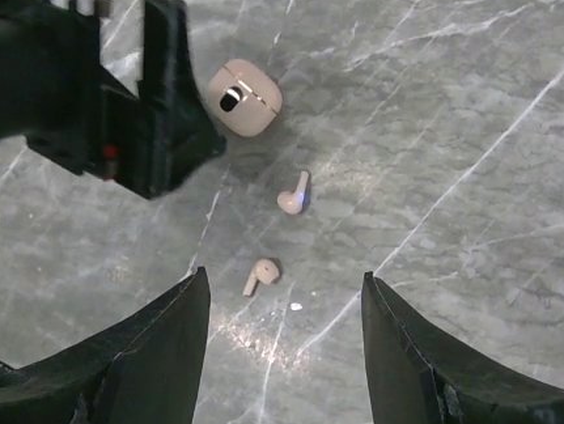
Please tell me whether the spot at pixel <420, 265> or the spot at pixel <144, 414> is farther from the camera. spot at pixel <420, 265>
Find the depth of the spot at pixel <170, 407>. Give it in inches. 4.2
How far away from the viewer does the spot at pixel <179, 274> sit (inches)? 15.0
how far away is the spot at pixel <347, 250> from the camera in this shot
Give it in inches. 13.7
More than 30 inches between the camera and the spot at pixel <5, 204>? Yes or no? no
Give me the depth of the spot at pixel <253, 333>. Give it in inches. 14.2
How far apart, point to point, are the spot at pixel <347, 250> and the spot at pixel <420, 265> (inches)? 1.9
